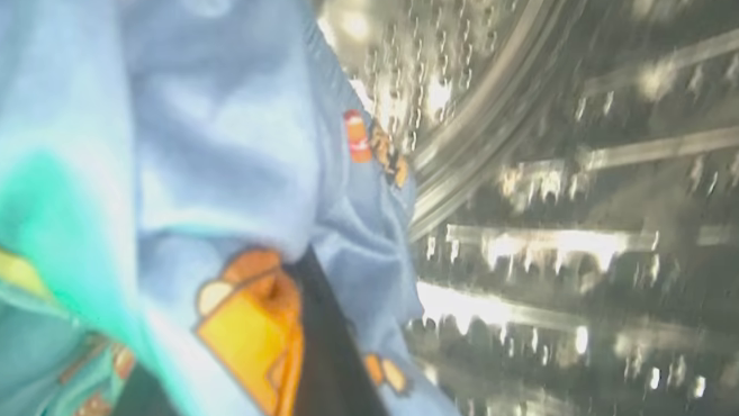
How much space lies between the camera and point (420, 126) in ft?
1.119

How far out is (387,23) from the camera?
29.7 centimetres

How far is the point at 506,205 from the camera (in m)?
0.337

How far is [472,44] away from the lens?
1.047 ft

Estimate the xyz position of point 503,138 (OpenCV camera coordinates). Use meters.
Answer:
(0.075, -0.040, 0.338)

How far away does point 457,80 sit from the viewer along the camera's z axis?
329 millimetres

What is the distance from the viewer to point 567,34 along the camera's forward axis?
1.016ft

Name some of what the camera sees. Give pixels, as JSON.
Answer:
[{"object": "drum", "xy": [670, 124]}]

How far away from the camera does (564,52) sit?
31.3cm

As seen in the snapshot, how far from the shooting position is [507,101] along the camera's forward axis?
0.333 m
